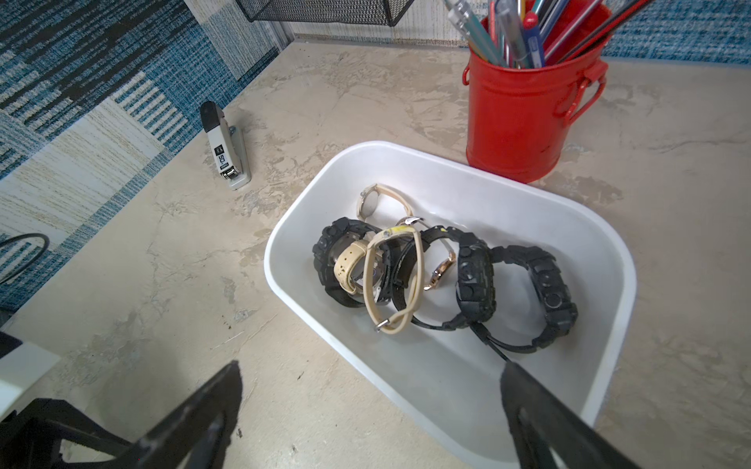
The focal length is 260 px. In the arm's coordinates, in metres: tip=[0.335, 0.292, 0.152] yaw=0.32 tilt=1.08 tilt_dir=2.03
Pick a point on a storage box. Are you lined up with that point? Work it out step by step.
Storage box: pixel (609, 259)
Where the gripper would land if it went straight down: (404, 399)
Gap right in the image ≈ 0.132 m
Gap up in the image ≈ 0.068 m
Image right, in the arm's axes = (cos(yaw), sin(yaw)) = (cos(0.32), sin(0.32)) = (0.949, 0.315)
Image up, in the arm's axes = (-sin(yaw), cos(yaw)) = (-0.315, 0.949)
Move = gap right × image right + gap up × image up = 0.132 × (0.949, 0.315) + 0.068 × (-0.315, 0.949) = (0.104, 0.106) m
New position = tip + move = (0.335, 0.292) + (0.104, 0.106) = (0.439, 0.398) m
Distance to move = √(0.104² + 0.106²) = 0.148 m
Lined up (within 0.02 m)? 0.148 ≥ 0.02, so no
